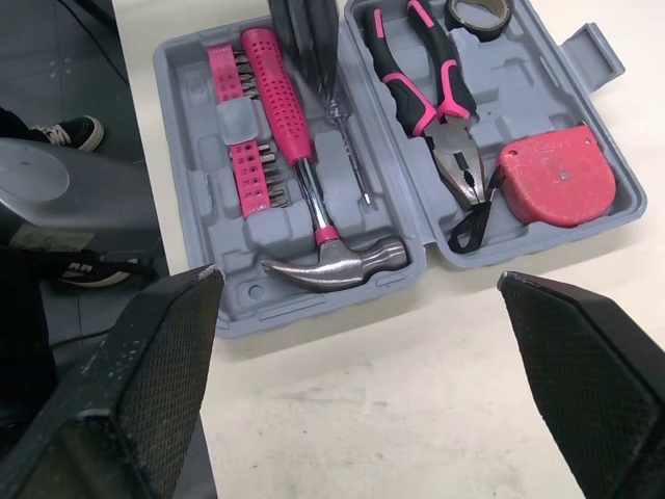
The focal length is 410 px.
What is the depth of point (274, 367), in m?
0.213
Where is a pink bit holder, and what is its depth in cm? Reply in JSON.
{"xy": [249, 179], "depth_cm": 23.0}
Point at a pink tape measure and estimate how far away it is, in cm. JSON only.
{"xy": [555, 177], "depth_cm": 22.2}
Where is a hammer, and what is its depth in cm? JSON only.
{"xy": [311, 198], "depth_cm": 22.7}
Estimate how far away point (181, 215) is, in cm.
22.3
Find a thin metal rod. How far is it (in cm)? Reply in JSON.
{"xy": [352, 155], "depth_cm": 23.4}
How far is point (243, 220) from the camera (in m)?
0.229
